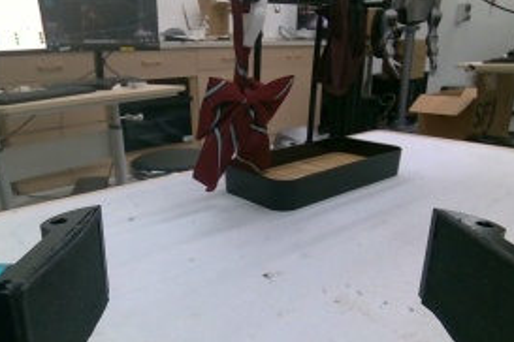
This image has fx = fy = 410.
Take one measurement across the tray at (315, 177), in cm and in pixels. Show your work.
Actual size ≈ 19.8 cm
Edges: (227, 191), (399, 155)
Size in the image = √((399 - 227)² + (191 - 155)²) = 176 px
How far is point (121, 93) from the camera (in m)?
1.58
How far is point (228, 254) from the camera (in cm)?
30.2
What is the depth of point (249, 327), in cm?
22.0
